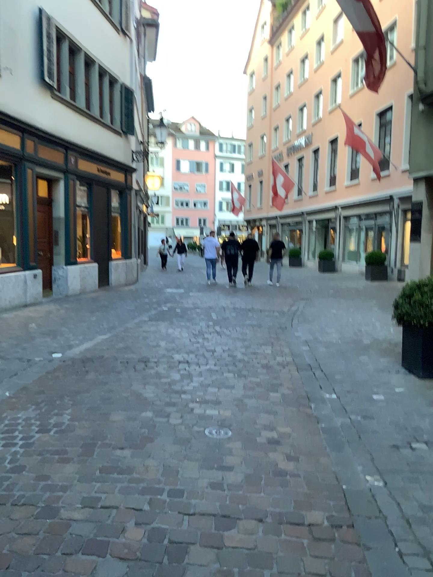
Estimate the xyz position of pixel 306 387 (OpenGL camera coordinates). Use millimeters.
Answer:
(843, -977, -4449)

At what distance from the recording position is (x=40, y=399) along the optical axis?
4016 mm

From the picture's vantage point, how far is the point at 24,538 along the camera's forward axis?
2.07 meters

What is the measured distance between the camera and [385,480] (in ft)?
9.05

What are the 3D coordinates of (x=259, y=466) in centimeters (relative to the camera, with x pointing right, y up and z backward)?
(26, -108, -281)

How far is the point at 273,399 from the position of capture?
4.09 m

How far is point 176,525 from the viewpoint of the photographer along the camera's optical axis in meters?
2.18

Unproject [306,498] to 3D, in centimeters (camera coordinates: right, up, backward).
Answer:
(47, -112, -248)

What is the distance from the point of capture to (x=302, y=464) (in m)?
2.87

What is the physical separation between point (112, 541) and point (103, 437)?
3.79 feet

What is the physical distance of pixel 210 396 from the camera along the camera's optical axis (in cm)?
407

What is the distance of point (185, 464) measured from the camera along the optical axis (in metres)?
2.80

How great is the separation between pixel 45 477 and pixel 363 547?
65.1 inches

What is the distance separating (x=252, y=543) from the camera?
6.75ft

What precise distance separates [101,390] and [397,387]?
270 cm
